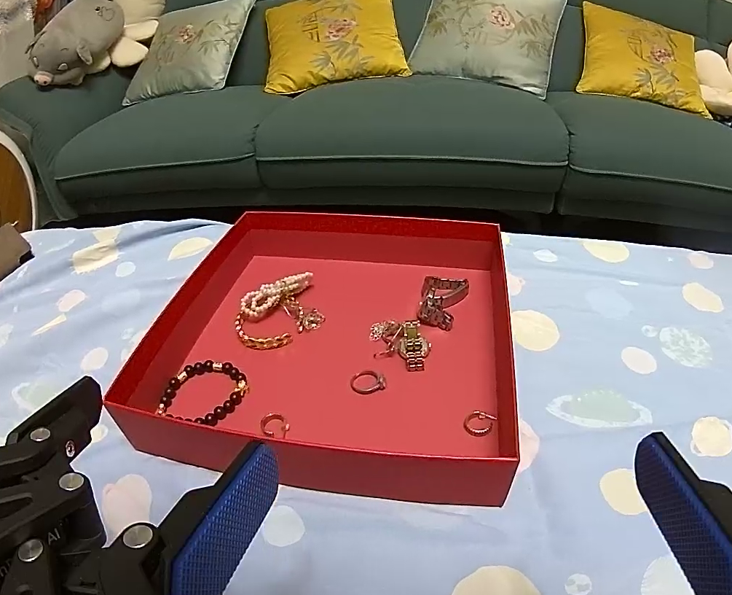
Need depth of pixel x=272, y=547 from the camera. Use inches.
8.3 in from the camera.
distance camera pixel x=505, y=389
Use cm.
24.7 cm.
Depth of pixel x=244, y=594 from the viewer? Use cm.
It's about 18.9 cm away.
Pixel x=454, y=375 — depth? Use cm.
It's 30.2 cm away.
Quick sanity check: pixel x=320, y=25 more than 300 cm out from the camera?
no
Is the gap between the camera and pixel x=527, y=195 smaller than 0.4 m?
no
